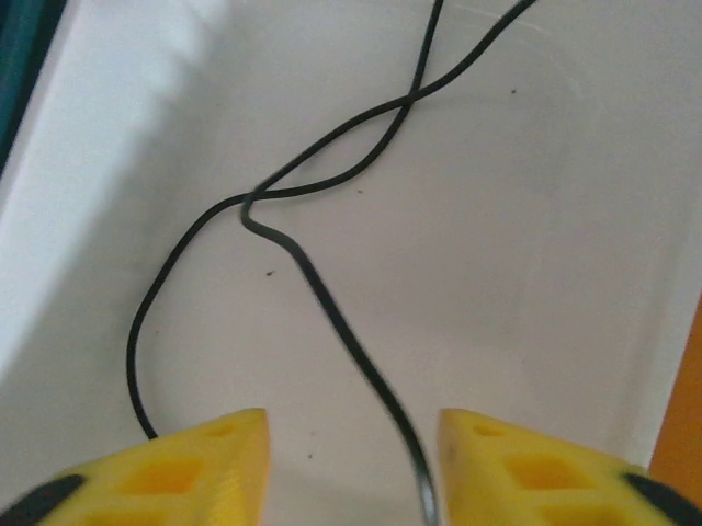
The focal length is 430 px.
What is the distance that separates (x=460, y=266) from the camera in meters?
0.15

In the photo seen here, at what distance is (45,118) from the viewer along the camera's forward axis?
111mm

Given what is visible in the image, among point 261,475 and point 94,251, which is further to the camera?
point 94,251

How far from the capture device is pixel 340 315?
157mm

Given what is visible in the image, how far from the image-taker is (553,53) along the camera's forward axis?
152 millimetres

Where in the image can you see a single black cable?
(329,315)

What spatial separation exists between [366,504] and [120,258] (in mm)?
123

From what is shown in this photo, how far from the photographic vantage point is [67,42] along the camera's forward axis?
4.37 inches

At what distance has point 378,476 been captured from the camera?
0.15 metres

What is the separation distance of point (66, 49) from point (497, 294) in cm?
14.7

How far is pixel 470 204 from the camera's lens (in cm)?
15.5

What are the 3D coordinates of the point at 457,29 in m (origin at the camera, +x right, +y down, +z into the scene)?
(0.039, -0.088, 0.157)

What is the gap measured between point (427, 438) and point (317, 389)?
0.04 meters

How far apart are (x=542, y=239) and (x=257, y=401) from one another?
0.387 feet

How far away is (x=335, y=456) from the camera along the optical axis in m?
0.15

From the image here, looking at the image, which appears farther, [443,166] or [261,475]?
[443,166]

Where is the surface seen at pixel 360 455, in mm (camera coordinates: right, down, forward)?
(3, 67, 153)
